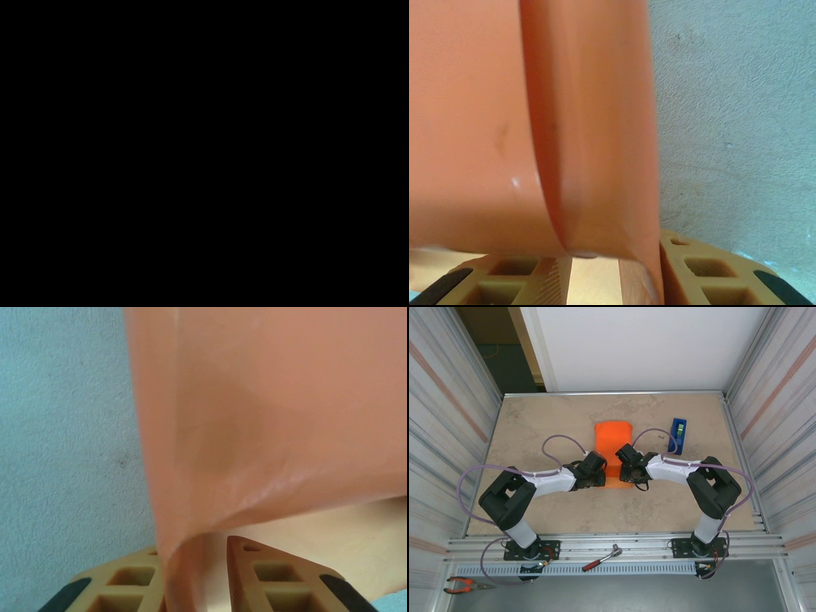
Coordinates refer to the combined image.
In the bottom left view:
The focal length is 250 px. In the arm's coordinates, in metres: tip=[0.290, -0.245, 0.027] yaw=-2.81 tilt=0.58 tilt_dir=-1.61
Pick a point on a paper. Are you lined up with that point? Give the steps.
Paper: at (267, 415)
Spot straight below the gripper: (197, 542)
Offset right in the picture ≈ 0.031 m
Offset up in the picture ≈ 0.055 m
Picture right, in the arm's axes = (cos(yaw), sin(yaw)) = (cos(-2.81), sin(-2.81)) = (-0.946, -0.326)
Picture up, in the arm's axes = (-sin(yaw), cos(yaw)) = (0.326, -0.946)
Move = offset right × picture right + offset up × picture up = 0.031 × (-0.946, -0.326) + 0.055 × (0.326, -0.946) = (-0.011, -0.062) m
Goal = tip + move = (0.290, -0.245) + (-0.011, -0.062) = (0.279, -0.307) m
Length of the move = √((-0.011)² + (-0.062)²) = 0.063 m
Lined up (within 0.02 m)? 0.063 ≥ 0.02, so no
